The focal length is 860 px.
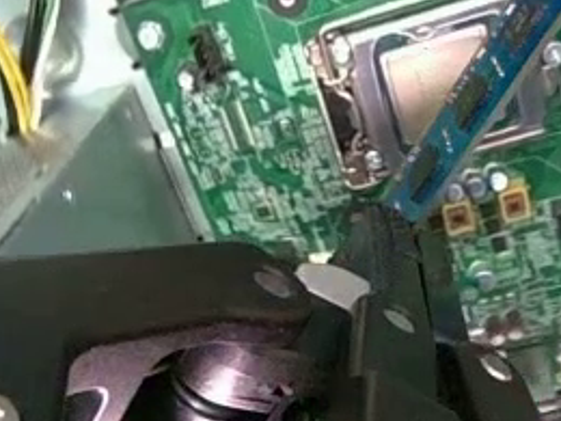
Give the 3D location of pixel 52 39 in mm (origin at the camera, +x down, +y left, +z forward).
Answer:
(-54, 72, 286)

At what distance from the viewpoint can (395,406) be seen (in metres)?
0.10

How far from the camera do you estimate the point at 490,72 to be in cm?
18.6

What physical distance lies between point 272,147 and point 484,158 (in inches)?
2.70

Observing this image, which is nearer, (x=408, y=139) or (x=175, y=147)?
(x=408, y=139)

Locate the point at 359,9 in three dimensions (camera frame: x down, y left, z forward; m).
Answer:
(-0.059, -0.024, 0.261)

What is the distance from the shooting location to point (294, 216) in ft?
0.96

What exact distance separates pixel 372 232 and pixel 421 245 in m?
0.01

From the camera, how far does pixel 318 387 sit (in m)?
0.12

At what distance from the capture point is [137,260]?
10.8 centimetres

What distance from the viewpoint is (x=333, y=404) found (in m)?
0.10

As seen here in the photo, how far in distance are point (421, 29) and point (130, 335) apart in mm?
185

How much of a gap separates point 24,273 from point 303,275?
53 millimetres

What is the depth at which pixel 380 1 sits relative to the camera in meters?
0.26

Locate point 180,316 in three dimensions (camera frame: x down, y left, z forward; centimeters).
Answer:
(1.3, 1.2, 10.2)

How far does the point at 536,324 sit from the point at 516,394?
187 mm

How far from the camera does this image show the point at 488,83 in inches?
7.27

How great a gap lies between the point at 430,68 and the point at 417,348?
0.16 meters

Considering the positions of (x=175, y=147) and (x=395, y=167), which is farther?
(x=175, y=147)

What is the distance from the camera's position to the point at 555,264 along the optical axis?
291mm
